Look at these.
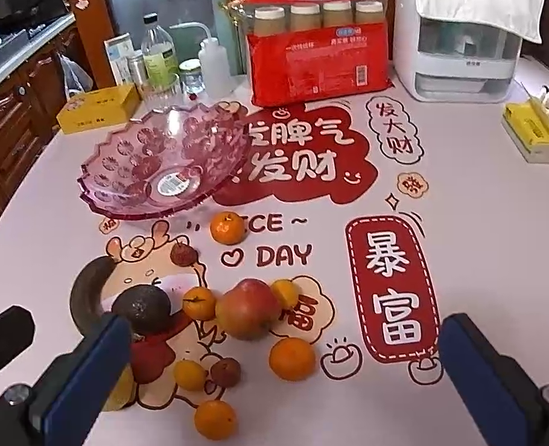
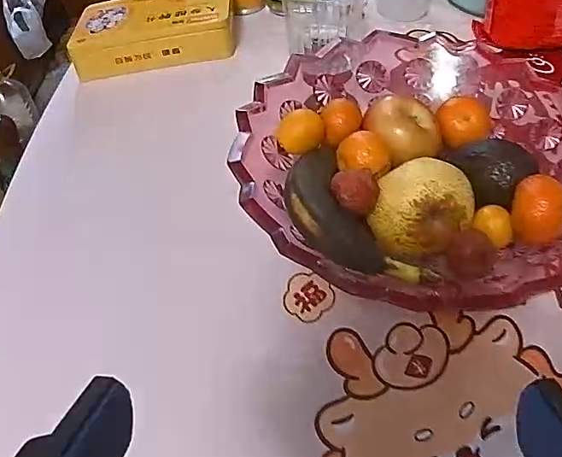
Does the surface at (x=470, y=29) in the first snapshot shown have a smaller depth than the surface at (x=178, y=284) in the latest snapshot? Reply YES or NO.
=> NO.
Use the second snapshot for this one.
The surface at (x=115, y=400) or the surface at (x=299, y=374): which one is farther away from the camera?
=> surface at (x=299, y=374)
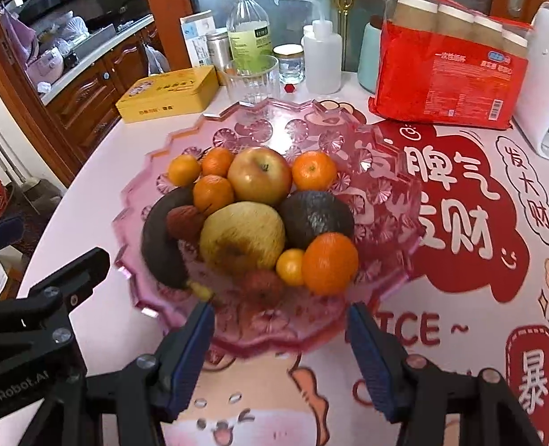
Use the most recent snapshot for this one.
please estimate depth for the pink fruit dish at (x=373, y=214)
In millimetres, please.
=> 240
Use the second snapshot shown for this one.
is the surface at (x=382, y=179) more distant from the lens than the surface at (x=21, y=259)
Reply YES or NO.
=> NO.
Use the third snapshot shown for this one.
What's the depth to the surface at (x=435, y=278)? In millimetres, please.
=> 234
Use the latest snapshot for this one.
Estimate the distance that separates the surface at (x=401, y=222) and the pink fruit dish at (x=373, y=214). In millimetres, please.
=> 36
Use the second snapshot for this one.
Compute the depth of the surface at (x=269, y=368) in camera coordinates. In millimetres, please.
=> 330
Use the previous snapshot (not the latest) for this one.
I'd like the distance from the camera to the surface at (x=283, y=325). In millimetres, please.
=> 349
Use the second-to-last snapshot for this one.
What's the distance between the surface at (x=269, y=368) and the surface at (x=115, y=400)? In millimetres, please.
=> 232
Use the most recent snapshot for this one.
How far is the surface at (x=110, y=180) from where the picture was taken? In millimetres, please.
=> 369
